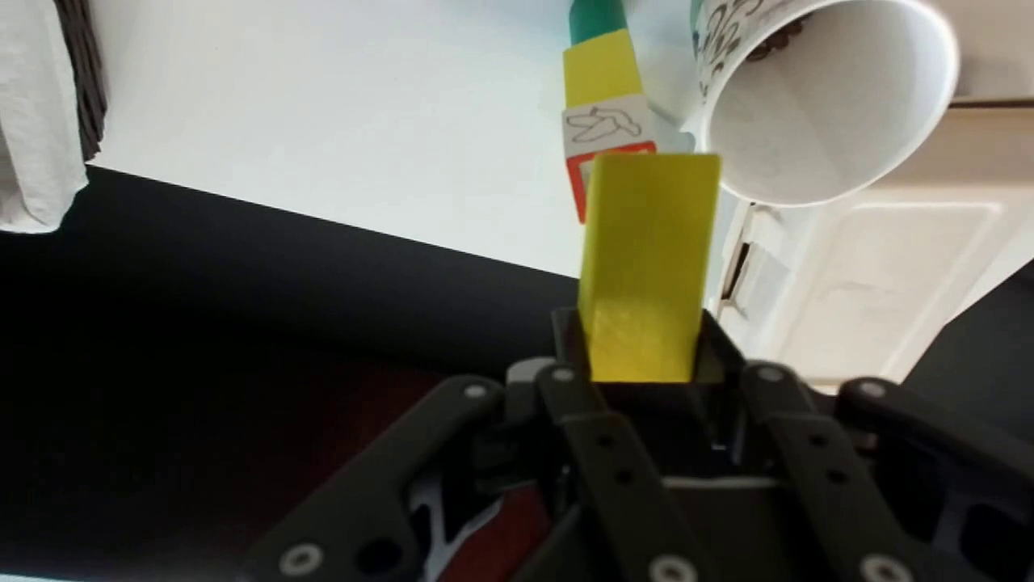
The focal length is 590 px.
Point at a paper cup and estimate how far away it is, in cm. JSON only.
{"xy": [817, 115], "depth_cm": 27.3}
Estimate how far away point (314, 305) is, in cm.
82.7
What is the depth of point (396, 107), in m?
0.35
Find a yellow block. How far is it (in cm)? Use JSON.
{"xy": [651, 191], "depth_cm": 13.9}
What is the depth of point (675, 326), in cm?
15.1
